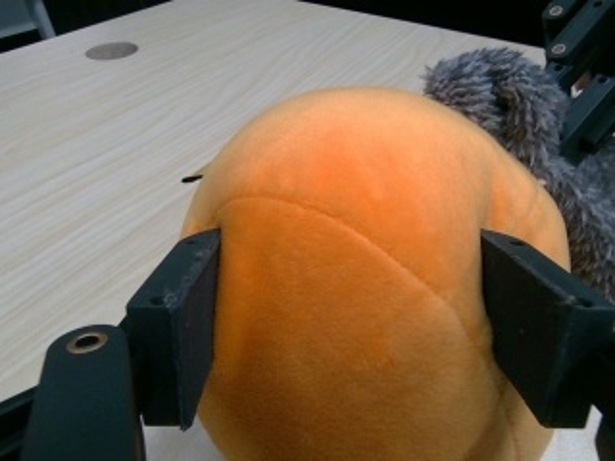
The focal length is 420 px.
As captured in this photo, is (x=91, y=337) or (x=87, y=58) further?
(x=87, y=58)

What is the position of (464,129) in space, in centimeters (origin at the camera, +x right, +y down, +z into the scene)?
(3.6, -2.3, 9.5)

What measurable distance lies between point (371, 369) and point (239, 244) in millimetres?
37

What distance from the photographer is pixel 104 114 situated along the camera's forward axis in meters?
0.320

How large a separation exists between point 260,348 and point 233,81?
321mm

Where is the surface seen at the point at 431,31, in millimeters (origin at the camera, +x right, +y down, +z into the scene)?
(138, -221, 460)

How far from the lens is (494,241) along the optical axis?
0.281 feet

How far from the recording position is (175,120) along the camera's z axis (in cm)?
31.4

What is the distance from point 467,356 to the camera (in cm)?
8.1

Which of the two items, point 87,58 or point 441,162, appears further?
point 87,58

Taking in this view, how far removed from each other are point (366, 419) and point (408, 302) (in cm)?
2.5

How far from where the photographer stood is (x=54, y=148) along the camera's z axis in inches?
11.21

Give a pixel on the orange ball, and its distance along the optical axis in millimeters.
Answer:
(356,279), 80 millimeters

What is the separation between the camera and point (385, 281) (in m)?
0.079

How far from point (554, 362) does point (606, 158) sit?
0.136 metres

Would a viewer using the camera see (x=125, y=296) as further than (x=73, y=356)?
Yes

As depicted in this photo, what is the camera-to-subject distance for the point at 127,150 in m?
0.283

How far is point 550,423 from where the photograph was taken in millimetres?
69
